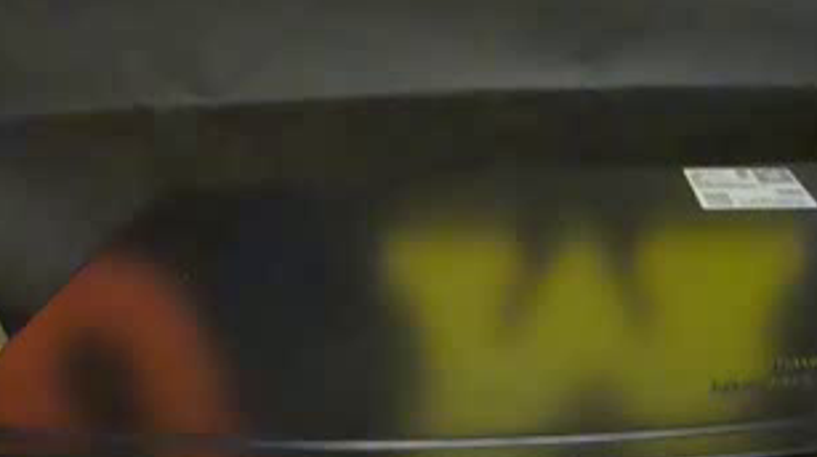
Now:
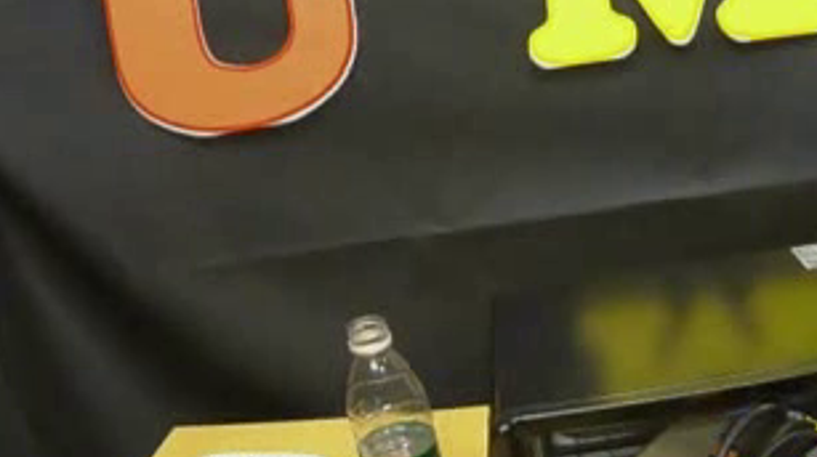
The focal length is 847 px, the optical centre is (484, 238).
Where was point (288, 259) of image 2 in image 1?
[1, 125]
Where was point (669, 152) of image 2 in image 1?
[539, 22]
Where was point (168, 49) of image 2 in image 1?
out of view
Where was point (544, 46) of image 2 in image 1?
out of view
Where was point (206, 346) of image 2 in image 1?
out of view
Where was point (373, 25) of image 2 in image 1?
out of view
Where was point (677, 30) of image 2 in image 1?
out of view
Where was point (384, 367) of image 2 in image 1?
out of view
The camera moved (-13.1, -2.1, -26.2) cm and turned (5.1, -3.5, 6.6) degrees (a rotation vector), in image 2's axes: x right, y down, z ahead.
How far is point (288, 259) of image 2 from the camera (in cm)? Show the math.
Match in image 1: (1, 125)
Lens distortion: too large to triangulate
Depth by eye ≈ 82.6 cm
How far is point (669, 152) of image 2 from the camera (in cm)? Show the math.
Match in image 1: (539, 22)
Lens distortion: too large to triangulate
Depth by eye ≈ 80.0 cm
